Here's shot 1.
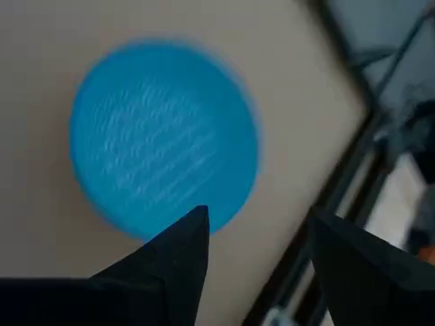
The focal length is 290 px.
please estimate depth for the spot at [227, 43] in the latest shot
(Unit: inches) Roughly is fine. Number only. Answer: 11
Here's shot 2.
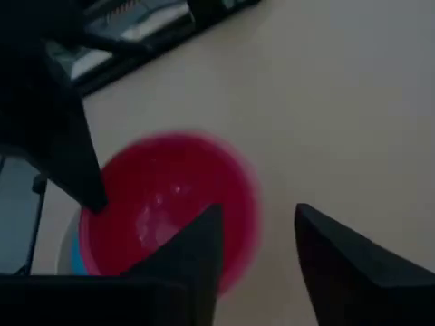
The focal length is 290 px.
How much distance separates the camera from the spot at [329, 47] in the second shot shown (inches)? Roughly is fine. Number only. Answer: 15
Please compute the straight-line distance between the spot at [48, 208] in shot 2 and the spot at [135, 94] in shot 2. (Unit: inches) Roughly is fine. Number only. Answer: 9
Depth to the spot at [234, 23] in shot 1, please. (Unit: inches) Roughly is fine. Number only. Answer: 11
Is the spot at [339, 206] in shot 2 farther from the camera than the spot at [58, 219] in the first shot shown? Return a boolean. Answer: true
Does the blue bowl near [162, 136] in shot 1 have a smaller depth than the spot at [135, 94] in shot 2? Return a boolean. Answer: true
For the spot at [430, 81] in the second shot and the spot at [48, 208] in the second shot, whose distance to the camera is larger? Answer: spot at [48, 208] in the second shot
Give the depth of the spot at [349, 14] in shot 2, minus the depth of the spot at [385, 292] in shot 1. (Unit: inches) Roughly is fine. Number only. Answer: 13
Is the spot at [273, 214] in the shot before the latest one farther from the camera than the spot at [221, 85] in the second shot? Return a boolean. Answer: false
